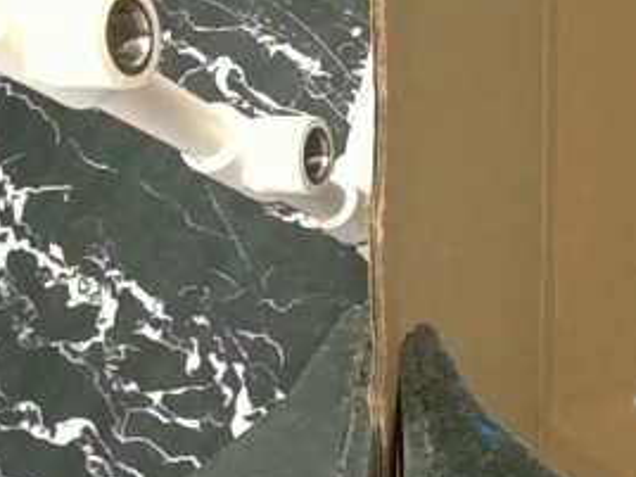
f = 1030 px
<question>Depth reading at the spot at (160, 207)?
A) 122.0 cm
B) 358.3 cm
C) 71.2 cm
D) 209.1 cm</question>
<answer>C</answer>
<question>is the spot at (304, 399) nearer to camera compared to the spot at (200, 454)
A) Yes
B) No</question>
<answer>A</answer>
<question>In the actual world, the spot at (304, 399) is how far from the spot at (205, 141)?
A) 66.6 cm
B) 36.9 cm</question>
<answer>B</answer>
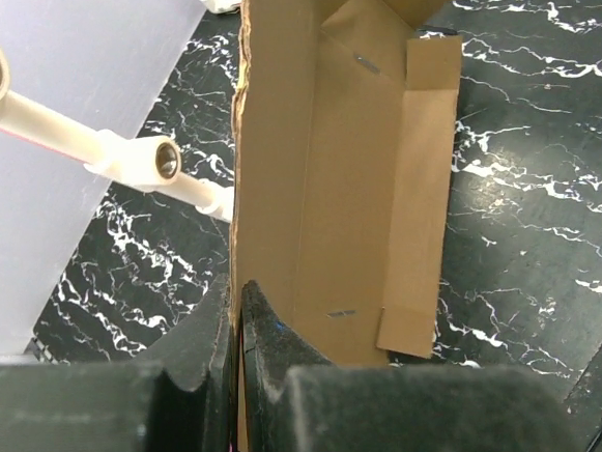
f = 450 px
<question>Depth reading at the spot at (124, 255)?
A) 144.6 cm
B) 71.6 cm</question>
<answer>B</answer>
<question>is the spot at (339, 379) nearer to camera compared to the spot at (443, 273)
A) No
B) Yes</question>
<answer>B</answer>
<question>In the actual world, the spot at (339, 379) is how far from the spot at (106, 112)?
A) 41.9 cm
B) 76.8 cm
C) 22.8 cm</question>
<answer>B</answer>
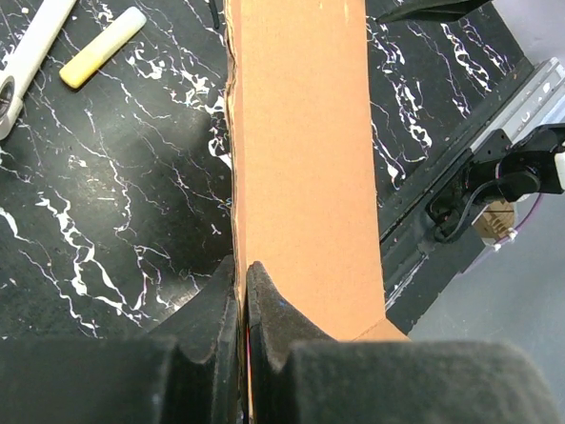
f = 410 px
<question>Depth reading at the spot at (390, 89)?
A) 28.1 cm
B) 13.0 cm
C) 60.5 cm</question>
<answer>C</answer>
<question>is the spot at (277, 166) nearer to camera compared to the spot at (391, 133)
A) Yes
B) No</question>
<answer>A</answer>
<question>In the actual world, the spot at (277, 166) is how far from the spot at (163, 225)?
A) 31.0 cm
B) 68.1 cm</question>
<answer>A</answer>
